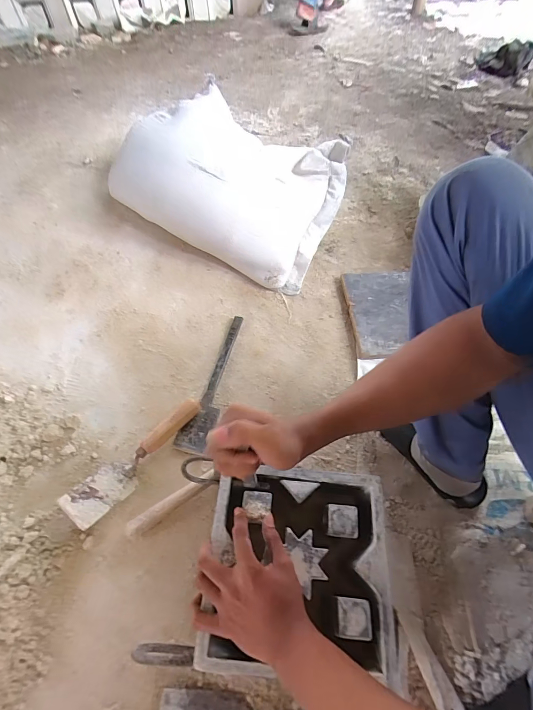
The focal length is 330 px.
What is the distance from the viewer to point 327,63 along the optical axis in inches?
72.00

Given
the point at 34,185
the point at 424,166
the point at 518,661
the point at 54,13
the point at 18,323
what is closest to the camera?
the point at 518,661

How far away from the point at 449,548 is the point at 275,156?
98.5 cm

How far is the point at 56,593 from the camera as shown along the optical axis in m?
0.510

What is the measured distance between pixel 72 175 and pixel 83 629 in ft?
3.875

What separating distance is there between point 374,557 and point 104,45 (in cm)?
222.7

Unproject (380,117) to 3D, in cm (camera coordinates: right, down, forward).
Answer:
(49.2, -102.8, 144.2)

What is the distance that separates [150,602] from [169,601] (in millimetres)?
29

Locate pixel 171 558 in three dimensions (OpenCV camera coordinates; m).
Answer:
(-0.154, 0.331, 0.542)

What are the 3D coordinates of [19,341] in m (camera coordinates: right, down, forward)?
(-0.556, -0.031, 0.751)

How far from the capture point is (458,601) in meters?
0.515

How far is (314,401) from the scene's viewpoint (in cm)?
68.1

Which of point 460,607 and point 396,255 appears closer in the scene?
point 460,607

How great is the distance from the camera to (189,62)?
60.59 inches

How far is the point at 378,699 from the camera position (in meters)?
0.265

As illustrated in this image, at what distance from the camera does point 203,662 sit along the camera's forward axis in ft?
1.228

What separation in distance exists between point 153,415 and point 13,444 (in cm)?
25.3

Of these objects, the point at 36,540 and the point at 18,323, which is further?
the point at 18,323

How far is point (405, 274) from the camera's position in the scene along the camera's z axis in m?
0.861

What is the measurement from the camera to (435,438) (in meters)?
0.516

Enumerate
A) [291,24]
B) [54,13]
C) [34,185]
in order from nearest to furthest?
[34,185] < [54,13] < [291,24]

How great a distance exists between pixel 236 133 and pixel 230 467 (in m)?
0.897

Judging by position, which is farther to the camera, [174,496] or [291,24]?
[291,24]
